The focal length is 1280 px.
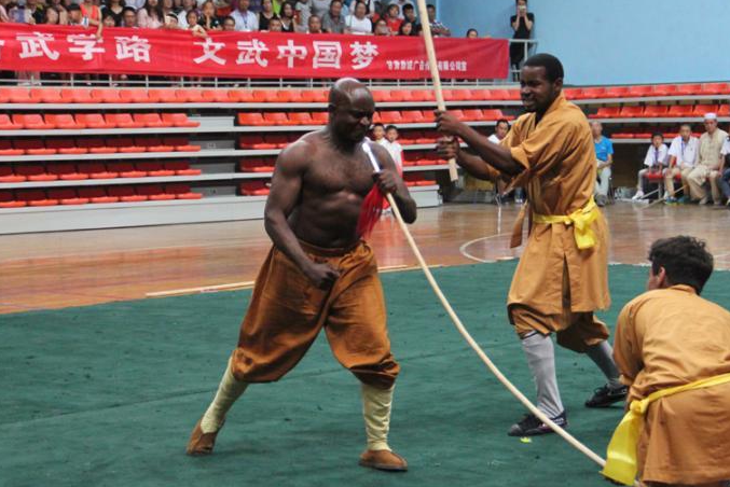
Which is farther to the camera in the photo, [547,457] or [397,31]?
[397,31]

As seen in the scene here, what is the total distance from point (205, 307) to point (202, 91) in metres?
11.2

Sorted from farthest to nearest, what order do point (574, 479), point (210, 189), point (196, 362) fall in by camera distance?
point (210, 189), point (196, 362), point (574, 479)

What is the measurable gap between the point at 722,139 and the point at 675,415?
1743cm

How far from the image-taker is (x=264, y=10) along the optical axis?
71.0ft

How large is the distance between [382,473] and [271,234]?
3.49ft

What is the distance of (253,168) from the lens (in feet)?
69.0

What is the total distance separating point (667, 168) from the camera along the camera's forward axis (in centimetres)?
2169

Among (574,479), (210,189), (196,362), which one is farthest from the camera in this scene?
(210,189)

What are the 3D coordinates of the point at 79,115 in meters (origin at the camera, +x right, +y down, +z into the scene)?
(-4.22, -1.89, 19.13)

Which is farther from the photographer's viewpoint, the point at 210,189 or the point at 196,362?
the point at 210,189

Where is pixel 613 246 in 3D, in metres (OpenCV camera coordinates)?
(2.73, 0.03, 14.07)

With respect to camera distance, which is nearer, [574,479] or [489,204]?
[574,479]

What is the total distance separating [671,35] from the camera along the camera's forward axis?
22974mm

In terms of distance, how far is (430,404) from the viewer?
20.9 feet

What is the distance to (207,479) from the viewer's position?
16.5 ft

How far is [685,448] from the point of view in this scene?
393 centimetres

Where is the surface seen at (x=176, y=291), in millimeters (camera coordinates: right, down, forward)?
(-1590, 405, 10883)

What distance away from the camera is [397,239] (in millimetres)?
15589

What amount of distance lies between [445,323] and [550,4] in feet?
55.9

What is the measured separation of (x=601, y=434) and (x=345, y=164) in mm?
1683

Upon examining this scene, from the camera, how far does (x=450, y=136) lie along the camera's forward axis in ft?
18.1

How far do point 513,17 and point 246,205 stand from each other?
739 cm
